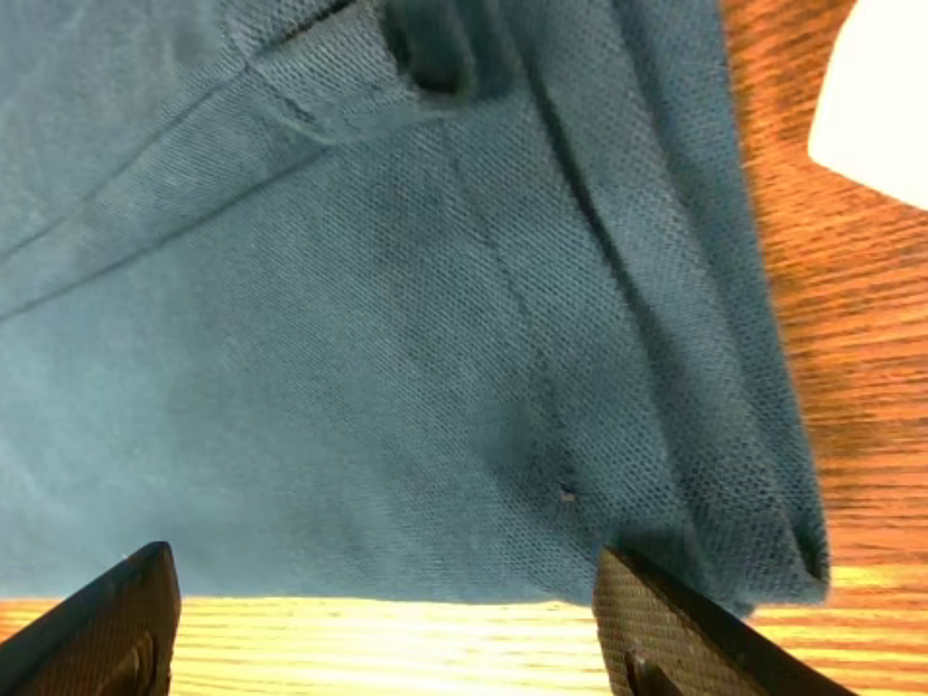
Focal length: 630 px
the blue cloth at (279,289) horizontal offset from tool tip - left by 2.6 cm
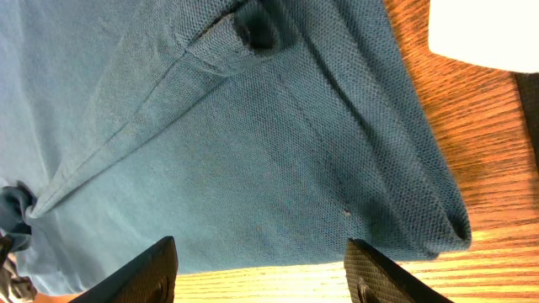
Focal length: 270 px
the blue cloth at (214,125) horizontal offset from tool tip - left by 2.6 cm
